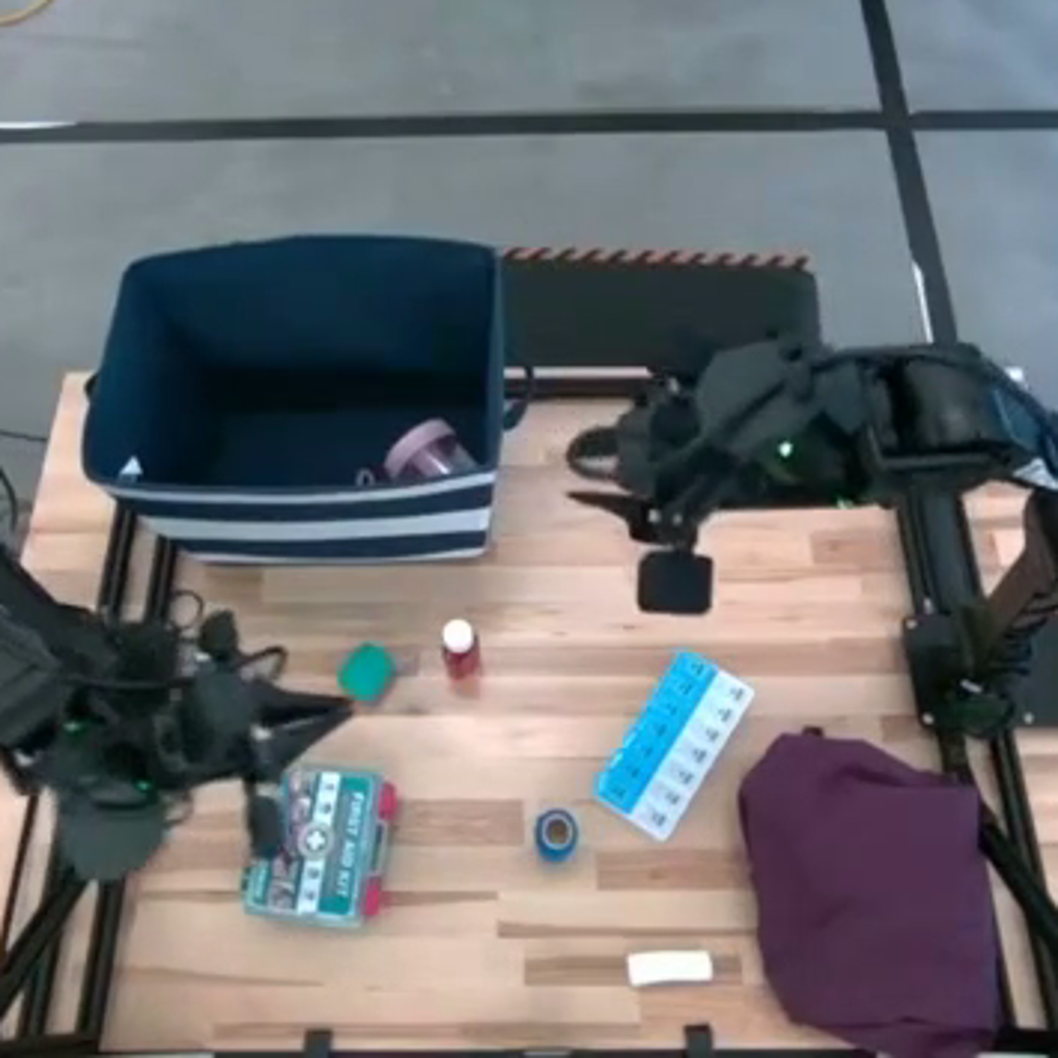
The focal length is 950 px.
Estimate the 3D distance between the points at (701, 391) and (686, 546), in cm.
10.8
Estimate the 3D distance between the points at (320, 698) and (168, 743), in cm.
11.6
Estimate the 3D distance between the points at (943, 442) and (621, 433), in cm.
17.4
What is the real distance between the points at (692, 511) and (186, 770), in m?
0.40
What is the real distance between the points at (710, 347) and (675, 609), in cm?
17.6
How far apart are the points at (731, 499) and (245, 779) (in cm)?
40.4
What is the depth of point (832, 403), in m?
0.48
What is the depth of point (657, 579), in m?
0.58
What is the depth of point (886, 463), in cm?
49.1
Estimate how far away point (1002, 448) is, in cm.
49.8
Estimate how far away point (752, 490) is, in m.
0.56
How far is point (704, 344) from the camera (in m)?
0.62
